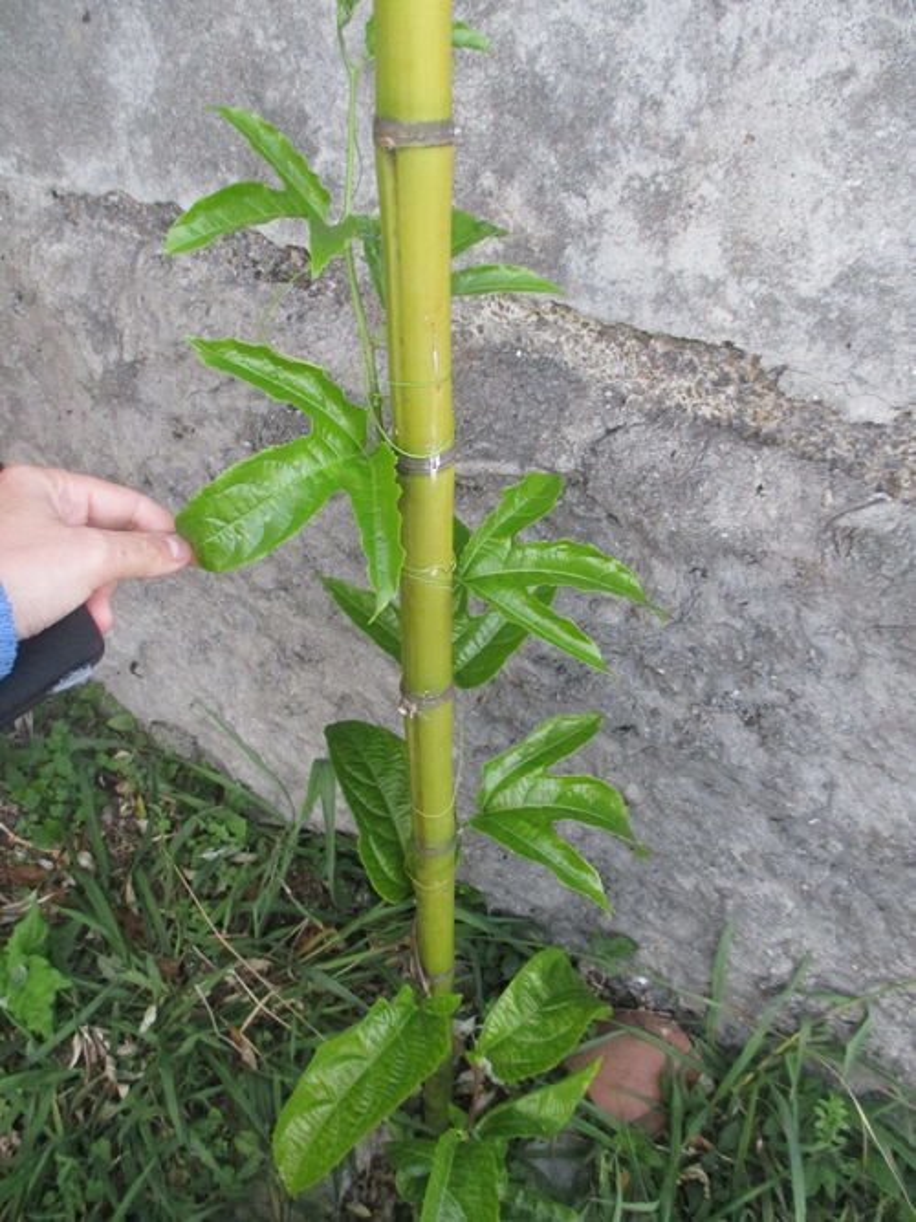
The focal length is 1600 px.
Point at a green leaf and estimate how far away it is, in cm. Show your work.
Position in the image: (359, 1083)
Edge pixels: (279, 1171), (446, 997)
Size in pixels = √((446 − 279)² + (1171 − 997)²) = 241 px
True size ≈ 16.1 cm
Distance = focal length × true size ÷ size in pixels = 1600 × 16.1 ÷ 241 = 106.9 cm
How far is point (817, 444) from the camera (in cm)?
108.1
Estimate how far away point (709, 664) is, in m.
1.205
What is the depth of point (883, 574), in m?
1.099
